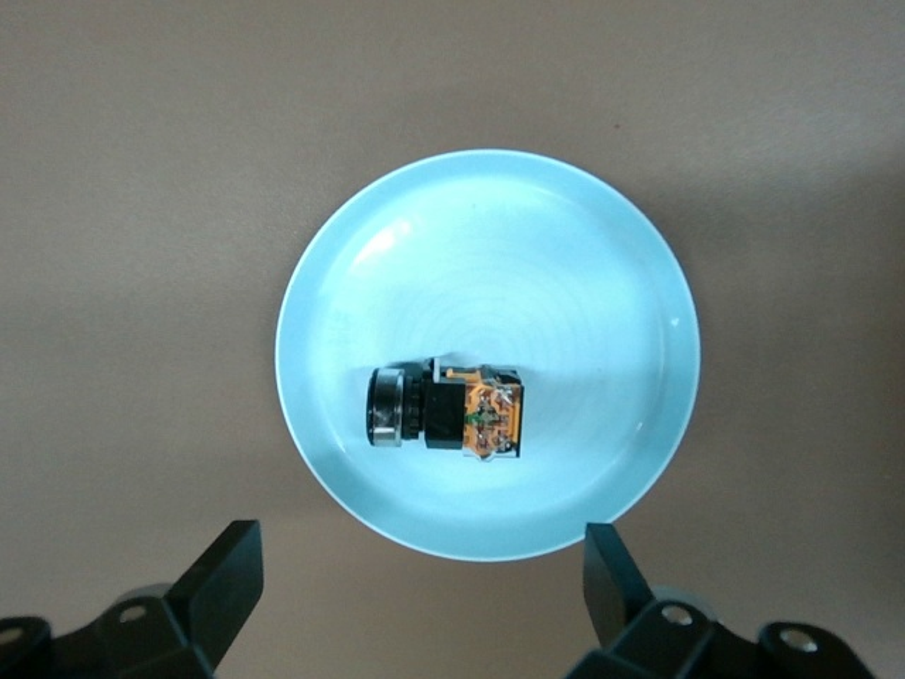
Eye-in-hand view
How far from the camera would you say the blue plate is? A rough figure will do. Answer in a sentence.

The depth is 26 cm.

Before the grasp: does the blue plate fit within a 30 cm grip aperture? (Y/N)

Y.

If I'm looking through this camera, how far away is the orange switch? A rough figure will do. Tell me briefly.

23 cm from the camera.

